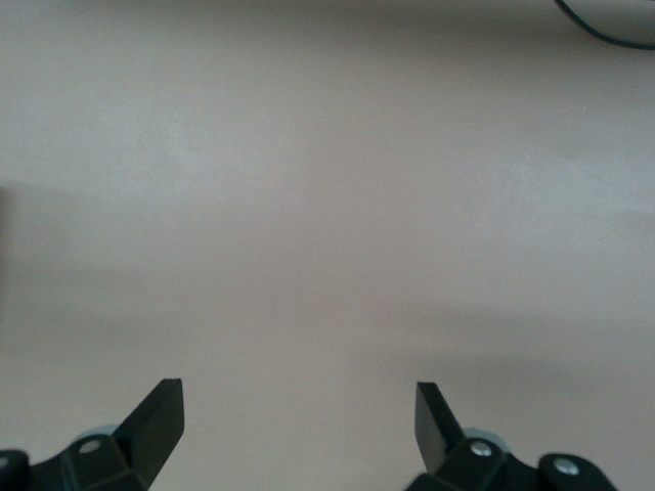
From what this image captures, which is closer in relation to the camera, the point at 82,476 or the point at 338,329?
the point at 82,476

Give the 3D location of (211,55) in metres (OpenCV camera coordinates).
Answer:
(-0.162, -0.262, 0.537)

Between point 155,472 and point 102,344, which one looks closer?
point 155,472

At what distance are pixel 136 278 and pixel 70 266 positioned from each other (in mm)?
98

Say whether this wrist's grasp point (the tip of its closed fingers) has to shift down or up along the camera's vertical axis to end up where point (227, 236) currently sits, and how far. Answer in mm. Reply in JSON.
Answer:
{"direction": "up", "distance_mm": 74}

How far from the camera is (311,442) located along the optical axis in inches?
22.56

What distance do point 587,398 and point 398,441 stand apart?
278mm

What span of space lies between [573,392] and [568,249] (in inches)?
8.12

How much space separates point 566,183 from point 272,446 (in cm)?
55.8

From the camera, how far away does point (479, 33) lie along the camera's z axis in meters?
0.53

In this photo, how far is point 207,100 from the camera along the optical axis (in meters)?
0.54

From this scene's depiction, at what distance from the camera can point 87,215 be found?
1.826ft

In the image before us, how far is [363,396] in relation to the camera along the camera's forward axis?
0.57 metres

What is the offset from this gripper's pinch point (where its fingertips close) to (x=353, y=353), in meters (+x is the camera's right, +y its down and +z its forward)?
(0.044, 0.092, 0.399)

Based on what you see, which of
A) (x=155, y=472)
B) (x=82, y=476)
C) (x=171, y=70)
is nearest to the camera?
(x=82, y=476)

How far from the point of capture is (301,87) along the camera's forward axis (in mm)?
538

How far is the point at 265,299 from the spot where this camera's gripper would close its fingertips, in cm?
40.5

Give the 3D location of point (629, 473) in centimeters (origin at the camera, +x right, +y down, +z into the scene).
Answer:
(43.2, 32.6, 56.7)

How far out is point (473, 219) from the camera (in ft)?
1.79

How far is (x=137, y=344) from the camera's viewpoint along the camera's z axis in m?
0.57

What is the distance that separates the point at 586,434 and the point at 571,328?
15.7cm

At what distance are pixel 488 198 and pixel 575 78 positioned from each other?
0.20 meters

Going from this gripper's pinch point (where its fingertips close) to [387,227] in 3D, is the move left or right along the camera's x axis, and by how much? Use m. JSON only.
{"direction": "right", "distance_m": 0.090}

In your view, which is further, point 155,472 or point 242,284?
point 242,284

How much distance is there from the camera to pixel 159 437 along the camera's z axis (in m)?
0.13

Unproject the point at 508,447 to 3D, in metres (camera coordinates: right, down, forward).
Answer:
(0.257, 0.290, 0.567)

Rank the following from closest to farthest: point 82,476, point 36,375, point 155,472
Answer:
1. point 82,476
2. point 155,472
3. point 36,375
